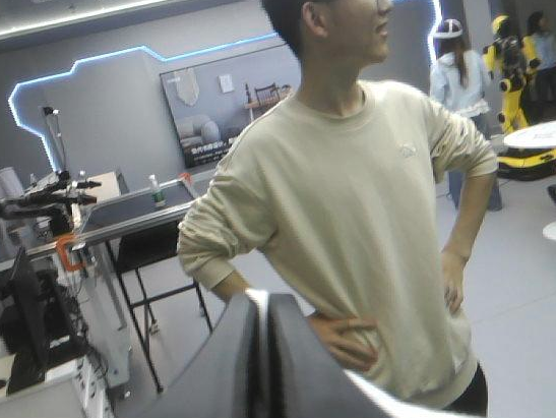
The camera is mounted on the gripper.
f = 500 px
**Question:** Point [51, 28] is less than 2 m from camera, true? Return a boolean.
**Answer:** False

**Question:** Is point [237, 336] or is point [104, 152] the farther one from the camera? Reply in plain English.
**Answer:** As for point [237, 336] and point [104, 152], the farther away is point [104, 152].

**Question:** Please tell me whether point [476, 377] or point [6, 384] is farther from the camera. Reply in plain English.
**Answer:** Of the pair point [476, 377] and point [6, 384], the one farther out is point [6, 384].

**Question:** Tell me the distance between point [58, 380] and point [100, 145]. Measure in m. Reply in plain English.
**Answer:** The actual distance between point [58, 380] and point [100, 145] is close to 3.01 m.

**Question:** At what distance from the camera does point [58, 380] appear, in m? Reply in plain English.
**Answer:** The z-distance from the camera to point [58, 380] is 2.00 m.

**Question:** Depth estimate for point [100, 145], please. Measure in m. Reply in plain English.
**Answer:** Point [100, 145] has a depth from the camera of 4.62 m.

